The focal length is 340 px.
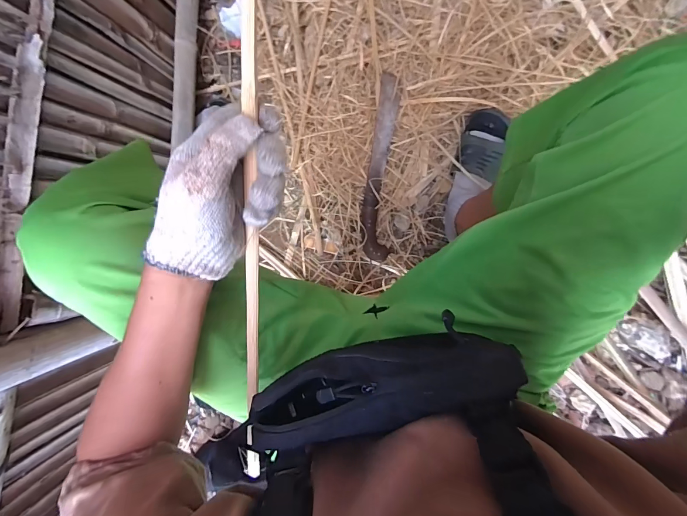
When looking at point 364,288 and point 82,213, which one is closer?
point 82,213

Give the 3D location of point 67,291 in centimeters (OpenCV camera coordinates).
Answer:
(-26.6, 3.2, 32.9)

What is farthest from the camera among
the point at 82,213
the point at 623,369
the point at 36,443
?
the point at 623,369

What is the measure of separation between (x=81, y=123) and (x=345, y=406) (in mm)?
629

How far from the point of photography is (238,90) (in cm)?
80.6

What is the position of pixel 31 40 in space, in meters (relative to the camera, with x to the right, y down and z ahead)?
(-0.427, -0.298, 0.467)

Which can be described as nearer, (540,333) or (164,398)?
(164,398)

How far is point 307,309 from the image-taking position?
494 mm

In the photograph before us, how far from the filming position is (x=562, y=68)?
68.9 cm

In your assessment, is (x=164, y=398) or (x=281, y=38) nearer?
(x=164, y=398)

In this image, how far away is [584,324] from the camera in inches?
14.24

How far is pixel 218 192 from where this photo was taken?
0.864 ft

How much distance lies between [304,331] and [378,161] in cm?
44.3

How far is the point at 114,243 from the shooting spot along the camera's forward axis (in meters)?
0.349

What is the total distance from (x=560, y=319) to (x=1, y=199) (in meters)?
0.728

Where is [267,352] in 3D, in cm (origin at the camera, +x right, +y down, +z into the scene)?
(-9.9, 12.4, 44.5)

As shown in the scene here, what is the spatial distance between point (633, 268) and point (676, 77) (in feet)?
0.519

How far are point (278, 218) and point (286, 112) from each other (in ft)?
0.805

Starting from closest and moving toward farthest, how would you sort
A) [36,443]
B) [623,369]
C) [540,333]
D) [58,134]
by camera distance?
[540,333] → [58,134] → [36,443] → [623,369]

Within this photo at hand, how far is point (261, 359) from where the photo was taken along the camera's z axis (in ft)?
1.430

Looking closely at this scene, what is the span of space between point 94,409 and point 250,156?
0.955 ft

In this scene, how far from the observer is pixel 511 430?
0.779ft

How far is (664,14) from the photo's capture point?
694mm
